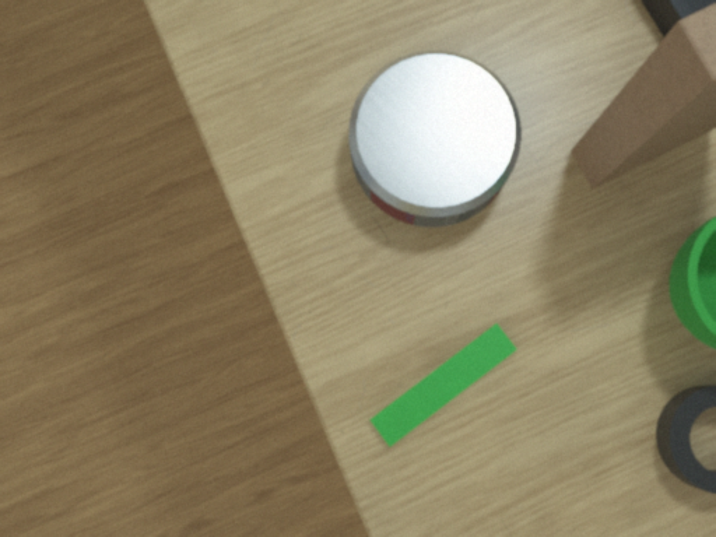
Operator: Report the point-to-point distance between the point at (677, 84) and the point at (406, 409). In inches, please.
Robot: 7.8
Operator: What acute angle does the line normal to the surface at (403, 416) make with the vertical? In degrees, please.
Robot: 0
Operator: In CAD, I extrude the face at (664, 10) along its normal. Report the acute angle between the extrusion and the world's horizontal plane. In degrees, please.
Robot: 0
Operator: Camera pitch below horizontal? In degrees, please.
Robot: 82
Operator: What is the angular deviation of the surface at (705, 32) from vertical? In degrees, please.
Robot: 90
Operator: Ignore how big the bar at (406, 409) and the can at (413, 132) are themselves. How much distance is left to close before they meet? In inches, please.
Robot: 2.2
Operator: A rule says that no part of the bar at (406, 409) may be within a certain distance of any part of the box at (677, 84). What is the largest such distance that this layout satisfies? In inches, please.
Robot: 3.4
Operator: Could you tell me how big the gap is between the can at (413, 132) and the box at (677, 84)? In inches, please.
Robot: 1.2
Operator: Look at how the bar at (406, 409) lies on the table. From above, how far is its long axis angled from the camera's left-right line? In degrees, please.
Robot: 37
